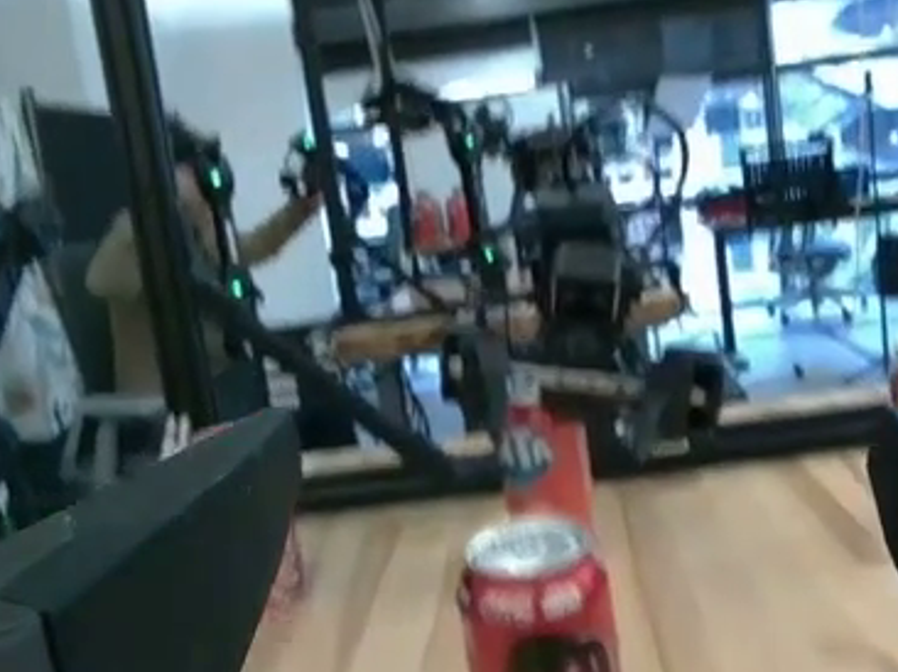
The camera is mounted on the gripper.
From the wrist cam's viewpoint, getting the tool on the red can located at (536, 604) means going down.
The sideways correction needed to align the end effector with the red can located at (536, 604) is 0.9 centimetres to the left.
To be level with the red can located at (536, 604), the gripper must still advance 15.8 centimetres.
